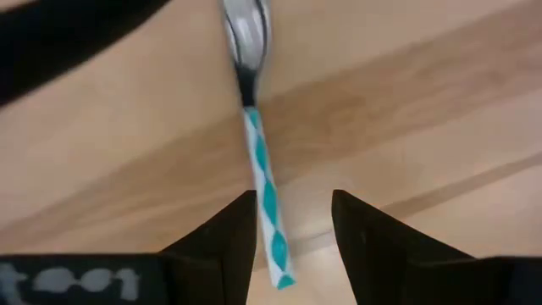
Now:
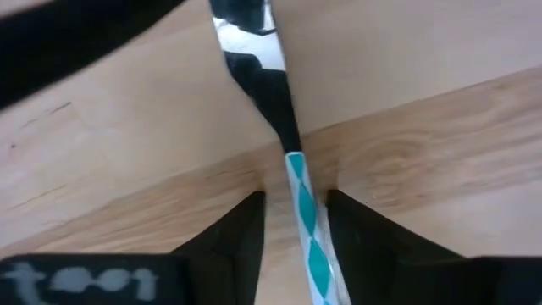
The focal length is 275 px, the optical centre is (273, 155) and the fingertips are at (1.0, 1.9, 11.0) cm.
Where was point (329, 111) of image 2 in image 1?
[297, 70]
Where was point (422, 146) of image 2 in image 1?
[366, 99]
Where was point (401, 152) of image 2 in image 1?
[351, 104]
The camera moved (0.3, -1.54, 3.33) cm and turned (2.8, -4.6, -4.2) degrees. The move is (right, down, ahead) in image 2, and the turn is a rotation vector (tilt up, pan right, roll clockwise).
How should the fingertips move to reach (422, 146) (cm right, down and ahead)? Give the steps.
In image 1: (366, 99)
Lens distortion: small
With the camera's turn undone = (366, 99) rotated by (-2.8, 4.6, 4.2) degrees = (394, 119)
Disparity in x = 394 - 422 = -28 px
Pixels from centre = 394 - 273 = 121 px
Depth = (focal length · move right - pixels from centre · move ahead) / disparity = (275 · 0.3 - 121 · 3.33) / (-28) = (82.5 - 402.93) / (-28) = -320.43 / (-28) = 11.4 cm
Right of the camera = (x - centre x) · depth / focal length = (422 - 273) · 11.4 / 275 = 6.2 cm
Down from the camera = (y - centre y) · depth / focal length = (146 - 155) · 11.4 / 275 = -0.4 cm
From the fingertips = (right, down, depth) - fingertips = (6.2, -0.4, 11.4) - (1.0, 1.9, 11.0) = (5.2, -2.3, 0.4) cm
Would closing now pinch that exact spot? no
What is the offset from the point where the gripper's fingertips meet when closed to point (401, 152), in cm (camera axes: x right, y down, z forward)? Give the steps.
In image 1: (351, 104)
Lens distortion: small
With the camera's turn undone = (351, 104) rotated by (-2.8, 4.6, 4.2) degrees = (378, 123)
Disparity in y = 123 - 152 = -29 px
Pixels from centre = 123 - 155 = -32 px
Depth = (focal length · move down - pixels from centre · move ahead) / disparity = (275 · (-1.54) - (-32) · 3.33) / (-29) = (-423.5 - (-106.56)) / (-29) = -316.94 / (-29) = 10.9 cm
Right of the camera = (x - centre x) · depth / focal length = (401 - 273) · 10.9 / 275 = 5.1 cm
Down from the camera = (y - centre y) · depth / focal length = (152 - 155) · 10.9 / 275 = -0.1 cm
From the fingertips = (right, down, depth) - fingertips = (5.1, -0.1, 10.9) - (1.0, 1.9, 11.0) = (4.1, -2.0, -0.1) cm
Would closing now pinch that exact spot? no
